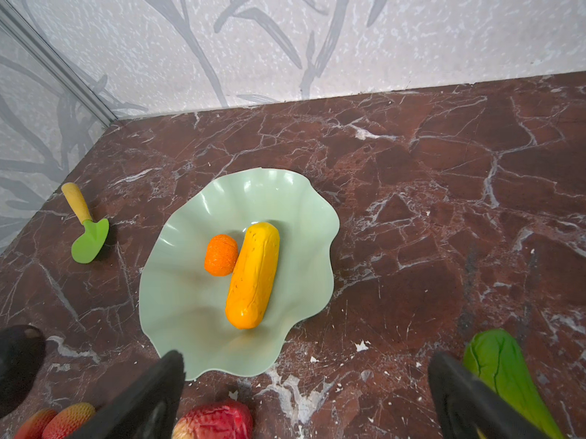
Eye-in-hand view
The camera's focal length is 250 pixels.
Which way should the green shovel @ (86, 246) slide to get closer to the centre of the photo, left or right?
right
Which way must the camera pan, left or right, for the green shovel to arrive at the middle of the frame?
left
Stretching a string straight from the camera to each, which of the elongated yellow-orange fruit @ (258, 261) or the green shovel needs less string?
the elongated yellow-orange fruit
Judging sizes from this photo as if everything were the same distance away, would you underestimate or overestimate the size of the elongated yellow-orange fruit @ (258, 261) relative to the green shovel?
overestimate
